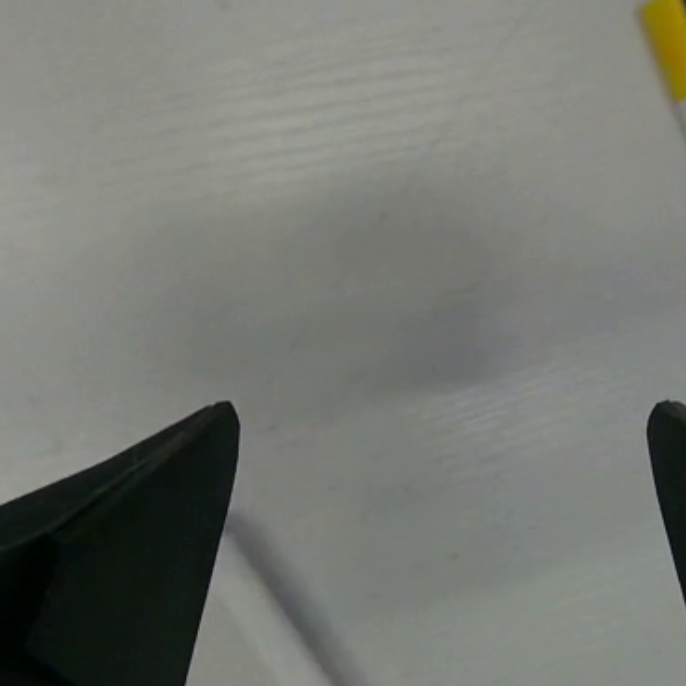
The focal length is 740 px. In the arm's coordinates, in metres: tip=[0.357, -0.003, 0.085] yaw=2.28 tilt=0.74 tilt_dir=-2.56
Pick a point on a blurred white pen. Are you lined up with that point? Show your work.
Blurred white pen: at (304, 645)
Where the gripper would land if lowered vertically: (413, 324)
Gap right in the image ≈ -0.037 m
Gap up in the image ≈ -0.104 m
Image right, in the arm's axes = (cos(yaw), sin(yaw)) = (cos(2.28), sin(2.28)) = (-0.651, 0.759)
Image up, in the arm's axes = (-sin(yaw), cos(yaw)) = (-0.759, -0.651)
Move = gap right × image right + gap up × image up = -0.037 × (-0.651, 0.759) + (-0.104) × (-0.759, -0.651) = (0.103, 0.040) m
Goal = tip + move = (0.357, -0.003) + (0.103, 0.040) = (0.460, 0.037) m
Length of the move = √(0.103² + 0.040²) = 0.110 m
Lined up (within 0.02 m)? 0.110 ≥ 0.02, so no
